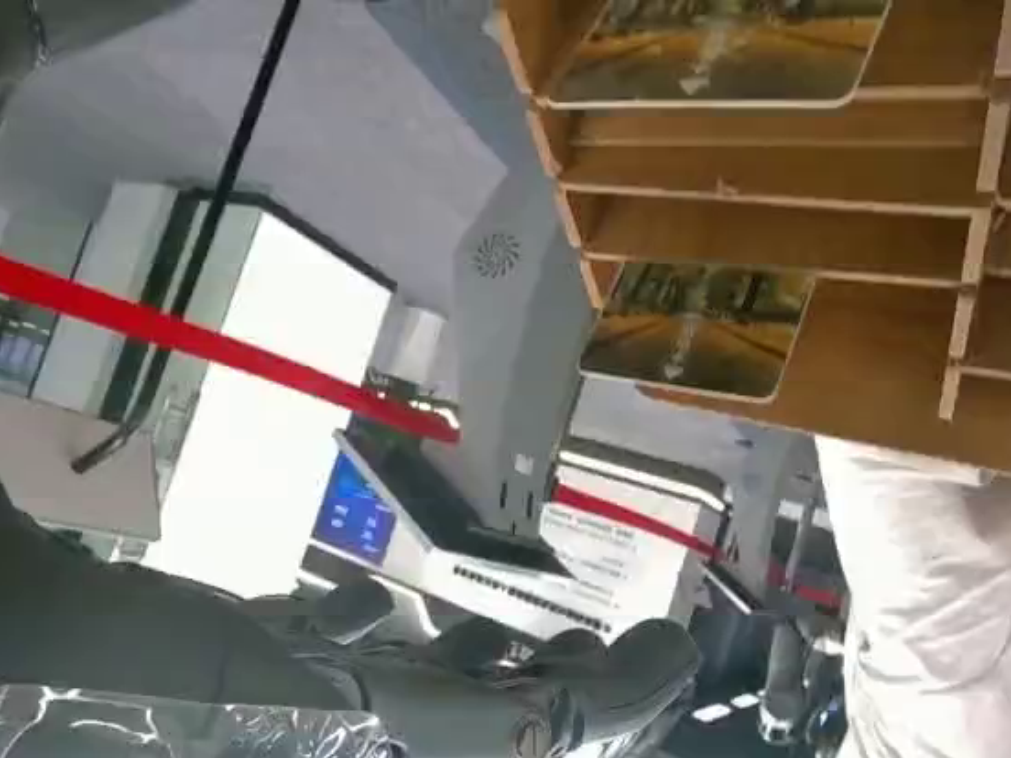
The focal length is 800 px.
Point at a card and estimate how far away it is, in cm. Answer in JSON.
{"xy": [700, 328], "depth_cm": 18.1}
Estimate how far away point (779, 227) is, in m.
0.181
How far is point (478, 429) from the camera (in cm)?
135.7
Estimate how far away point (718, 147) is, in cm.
16.9
